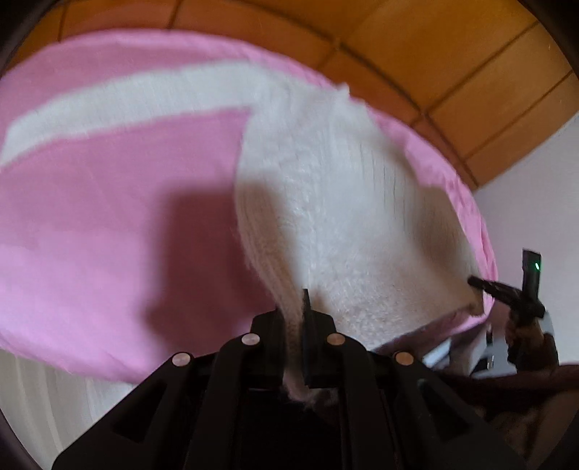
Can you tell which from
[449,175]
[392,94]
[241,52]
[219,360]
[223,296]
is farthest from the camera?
[449,175]

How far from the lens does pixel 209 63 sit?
0.851 ft

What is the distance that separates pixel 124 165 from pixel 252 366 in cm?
19.1

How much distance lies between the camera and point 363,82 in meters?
0.45

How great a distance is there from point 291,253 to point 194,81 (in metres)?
0.27

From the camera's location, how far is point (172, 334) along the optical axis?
124mm

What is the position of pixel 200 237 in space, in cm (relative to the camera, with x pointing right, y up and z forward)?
(-6.7, 0.3, 16.4)

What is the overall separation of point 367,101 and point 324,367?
656 millimetres

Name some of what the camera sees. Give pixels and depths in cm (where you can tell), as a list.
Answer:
- white wall [535,188]
- pink bedspread [109,225]: 12.9 cm
- small white knit sweater [333,202]

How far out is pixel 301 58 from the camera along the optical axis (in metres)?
0.40

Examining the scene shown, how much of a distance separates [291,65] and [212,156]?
0.37 metres

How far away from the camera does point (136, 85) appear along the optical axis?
17.3 cm

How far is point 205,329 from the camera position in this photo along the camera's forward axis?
13.6cm

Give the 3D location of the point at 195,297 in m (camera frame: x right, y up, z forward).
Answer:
(-0.064, -0.040, 0.143)

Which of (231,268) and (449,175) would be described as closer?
(231,268)

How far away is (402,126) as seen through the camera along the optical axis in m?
0.57

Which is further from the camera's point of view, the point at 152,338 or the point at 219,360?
the point at 152,338

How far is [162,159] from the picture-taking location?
0.561 ft
